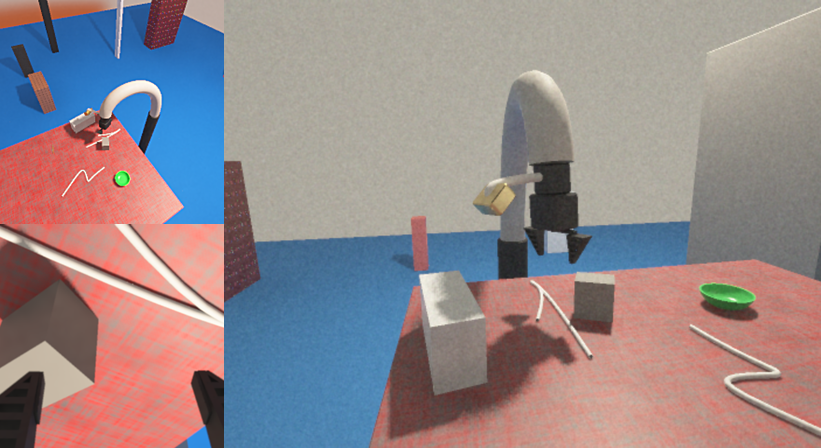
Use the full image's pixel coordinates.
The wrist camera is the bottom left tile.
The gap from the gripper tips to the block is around 0.05 metres.
